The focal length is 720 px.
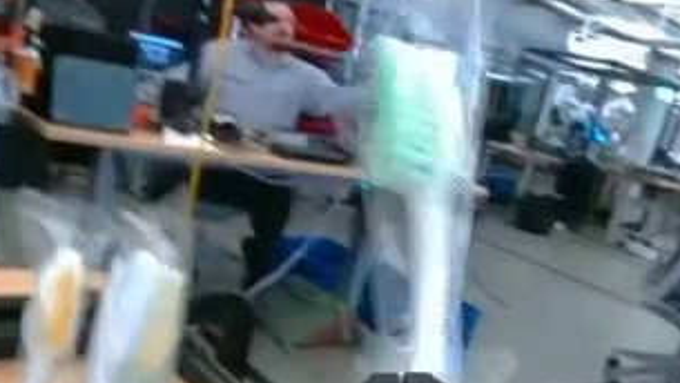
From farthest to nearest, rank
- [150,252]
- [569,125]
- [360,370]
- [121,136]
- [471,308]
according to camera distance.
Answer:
[569,125] > [471,308] > [360,370] > [121,136] > [150,252]

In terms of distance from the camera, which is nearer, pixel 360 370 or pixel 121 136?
pixel 121 136

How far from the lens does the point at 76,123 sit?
2.038 metres

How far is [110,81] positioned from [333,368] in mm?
1390

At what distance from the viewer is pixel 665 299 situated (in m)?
3.104

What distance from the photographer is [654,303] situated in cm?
311.5

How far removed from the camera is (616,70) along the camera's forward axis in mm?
5448

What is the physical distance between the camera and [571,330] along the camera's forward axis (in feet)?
13.018

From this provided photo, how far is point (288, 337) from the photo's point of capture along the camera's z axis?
9.558 feet

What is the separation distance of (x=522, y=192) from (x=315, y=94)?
2.827m

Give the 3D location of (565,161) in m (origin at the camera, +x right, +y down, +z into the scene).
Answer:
(1.718, -0.217, 5.582)

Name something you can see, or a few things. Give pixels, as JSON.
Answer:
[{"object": "wrapped green-headed toothbrush", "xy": [413, 114]}]

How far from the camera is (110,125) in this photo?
2.089 meters

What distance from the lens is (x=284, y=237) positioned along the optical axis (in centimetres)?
318.4

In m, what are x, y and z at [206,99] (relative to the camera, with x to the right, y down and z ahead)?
(-0.486, -0.328, 2.656)

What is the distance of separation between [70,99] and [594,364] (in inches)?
107.19

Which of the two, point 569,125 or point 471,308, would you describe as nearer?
point 471,308

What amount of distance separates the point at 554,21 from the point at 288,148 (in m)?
3.618
